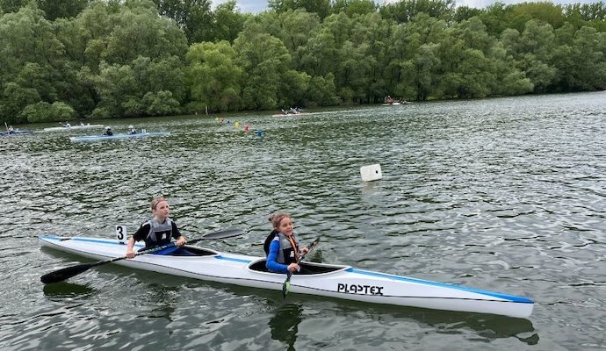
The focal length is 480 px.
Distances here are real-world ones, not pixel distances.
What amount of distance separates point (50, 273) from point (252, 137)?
33.9m

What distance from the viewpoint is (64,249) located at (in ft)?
49.2

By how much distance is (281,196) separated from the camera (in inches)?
803

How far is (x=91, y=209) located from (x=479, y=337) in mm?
16541

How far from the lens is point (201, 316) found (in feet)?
34.3

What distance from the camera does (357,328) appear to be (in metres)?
9.52

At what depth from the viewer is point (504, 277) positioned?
37.1 feet

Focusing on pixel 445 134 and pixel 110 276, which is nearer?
pixel 110 276

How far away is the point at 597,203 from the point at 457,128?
92.3 ft

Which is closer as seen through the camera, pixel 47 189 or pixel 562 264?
pixel 562 264

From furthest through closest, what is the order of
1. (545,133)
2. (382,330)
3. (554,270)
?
(545,133) > (554,270) > (382,330)

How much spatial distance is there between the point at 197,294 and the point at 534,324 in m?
7.41

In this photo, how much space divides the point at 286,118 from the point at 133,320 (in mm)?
61694

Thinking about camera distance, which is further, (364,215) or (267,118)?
(267,118)

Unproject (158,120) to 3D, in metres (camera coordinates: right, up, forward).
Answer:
(-23.39, 8.89, 77.81)

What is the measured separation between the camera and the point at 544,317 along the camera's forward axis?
9.43m

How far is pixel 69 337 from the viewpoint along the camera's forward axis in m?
9.82

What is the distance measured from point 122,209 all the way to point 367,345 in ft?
45.9

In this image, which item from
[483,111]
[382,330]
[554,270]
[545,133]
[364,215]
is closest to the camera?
[382,330]

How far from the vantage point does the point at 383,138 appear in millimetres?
39469

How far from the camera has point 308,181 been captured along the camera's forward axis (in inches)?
922

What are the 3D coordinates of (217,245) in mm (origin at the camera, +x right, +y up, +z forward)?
(-2689, -2193, 15094)

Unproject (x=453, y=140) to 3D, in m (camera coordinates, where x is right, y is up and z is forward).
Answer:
(11.02, 2.54, 35.16)
